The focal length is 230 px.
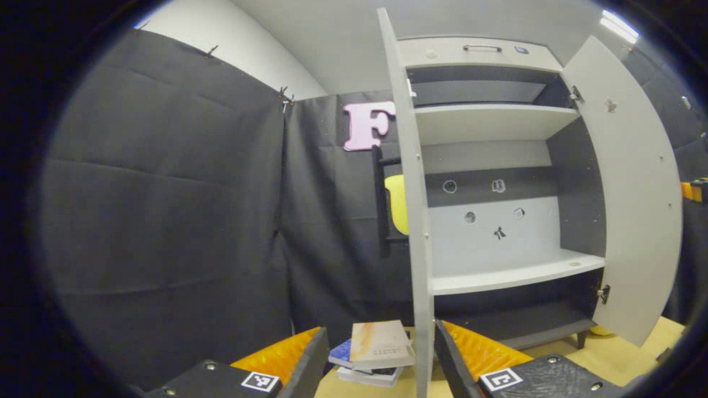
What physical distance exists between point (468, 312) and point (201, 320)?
88.6cm

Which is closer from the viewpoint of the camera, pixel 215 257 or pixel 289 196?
pixel 215 257

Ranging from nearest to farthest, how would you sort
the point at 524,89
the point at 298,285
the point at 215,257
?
the point at 524,89, the point at 215,257, the point at 298,285

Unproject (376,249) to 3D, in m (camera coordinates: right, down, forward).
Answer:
(0.100, 0.256, 0.987)

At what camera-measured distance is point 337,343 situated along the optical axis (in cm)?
96.1

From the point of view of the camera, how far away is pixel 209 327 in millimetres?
561

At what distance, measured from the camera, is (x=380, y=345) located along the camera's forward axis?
524 millimetres

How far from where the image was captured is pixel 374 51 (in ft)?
6.795

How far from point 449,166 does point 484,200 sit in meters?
0.176

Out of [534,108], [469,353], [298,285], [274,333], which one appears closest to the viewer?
[469,353]

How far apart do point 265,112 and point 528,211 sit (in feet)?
4.324

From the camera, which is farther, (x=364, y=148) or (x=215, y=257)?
(x=364, y=148)

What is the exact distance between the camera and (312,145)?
115.6cm

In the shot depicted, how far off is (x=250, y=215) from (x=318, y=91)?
2305mm

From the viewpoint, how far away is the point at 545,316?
0.390m

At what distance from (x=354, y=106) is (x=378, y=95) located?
0.543 ft

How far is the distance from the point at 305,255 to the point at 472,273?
2.503ft

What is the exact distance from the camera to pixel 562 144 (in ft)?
1.599

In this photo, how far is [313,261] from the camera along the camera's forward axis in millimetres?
1035

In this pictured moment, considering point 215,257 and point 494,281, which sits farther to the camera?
point 215,257

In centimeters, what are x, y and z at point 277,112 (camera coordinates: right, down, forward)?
(-45.5, -58.2, 121.7)

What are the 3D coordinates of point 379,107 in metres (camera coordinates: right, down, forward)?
(0.124, -0.560, 1.136)

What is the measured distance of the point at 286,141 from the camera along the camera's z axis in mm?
1192
